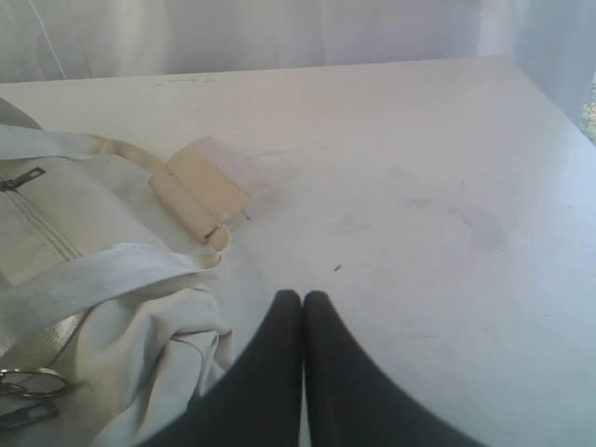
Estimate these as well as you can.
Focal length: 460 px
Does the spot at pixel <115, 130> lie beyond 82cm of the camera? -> No
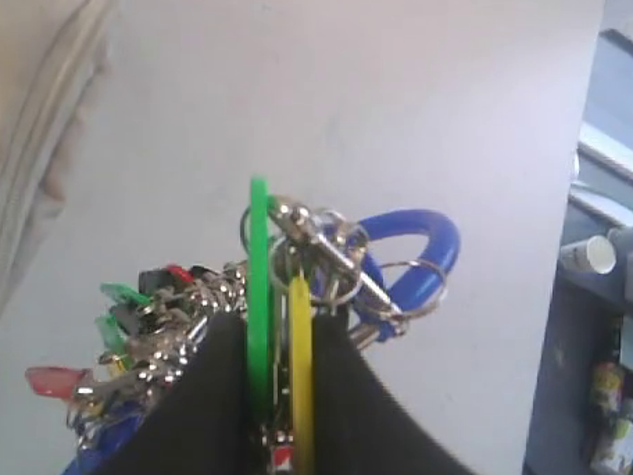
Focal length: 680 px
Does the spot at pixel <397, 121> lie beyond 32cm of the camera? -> Yes
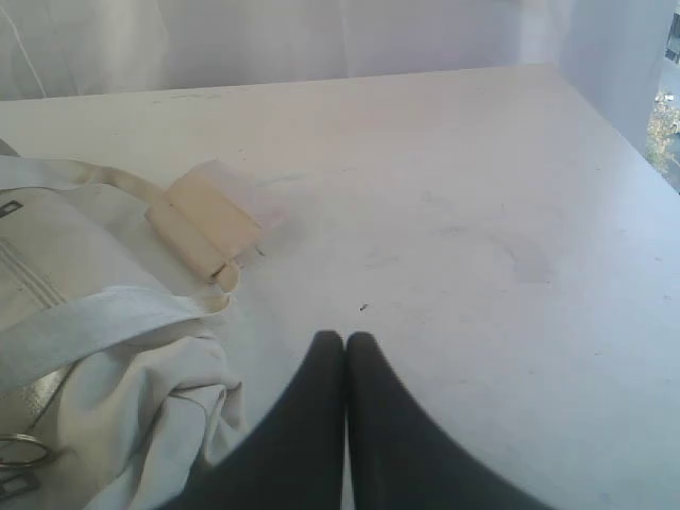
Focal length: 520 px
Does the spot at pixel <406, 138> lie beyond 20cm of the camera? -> Yes
